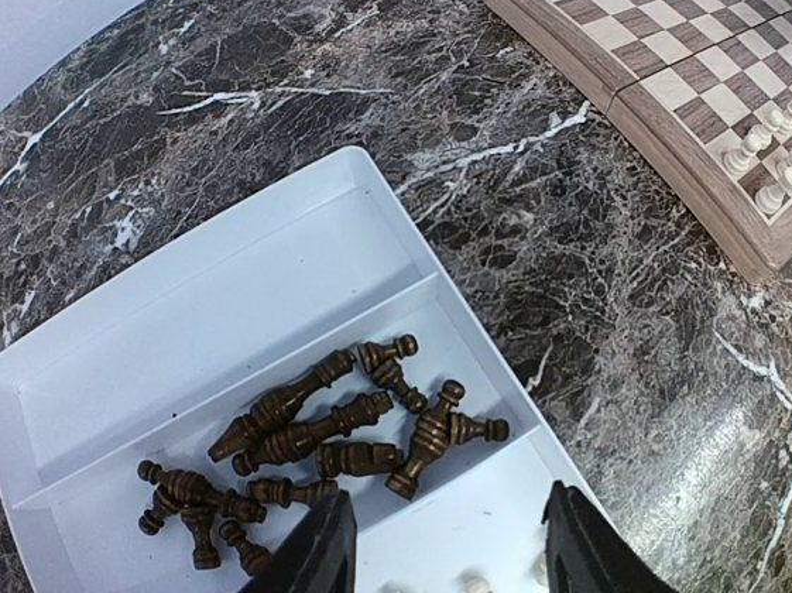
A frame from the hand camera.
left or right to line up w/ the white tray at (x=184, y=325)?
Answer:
Left.
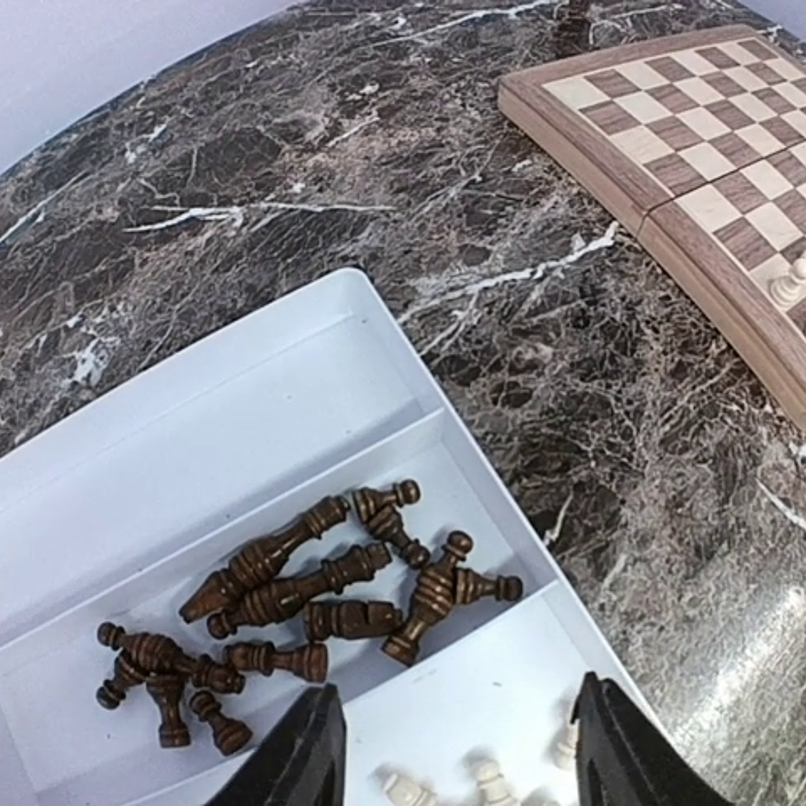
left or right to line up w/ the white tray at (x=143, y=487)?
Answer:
Left.
